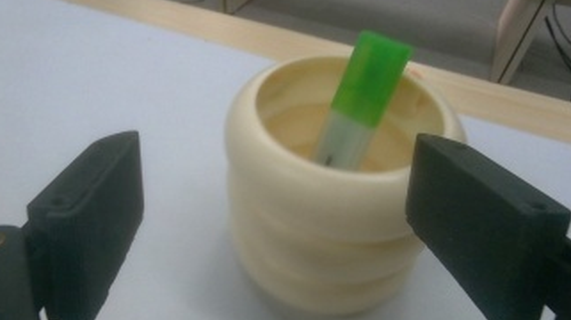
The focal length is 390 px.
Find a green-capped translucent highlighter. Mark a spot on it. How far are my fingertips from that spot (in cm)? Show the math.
Where the fingertips would meet: at (270, 157), depth ≈ 11.2 cm
Green-capped translucent highlighter: at (379, 56), depth ≈ 17.2 cm
Forward = object depth - fingertip depth = 17.2 - 11.2 = 6.0 cm
Right of the fingertips ≈ 5.4 cm
Down from the fingertips ≈ -4.1 cm
Total distance = √(forward² + right² + down²) = √(6.0² + 5.4² + (-4.1)²) = 9.1 cm
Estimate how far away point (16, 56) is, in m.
0.38
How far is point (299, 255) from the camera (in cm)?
16.4
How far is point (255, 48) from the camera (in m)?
0.42
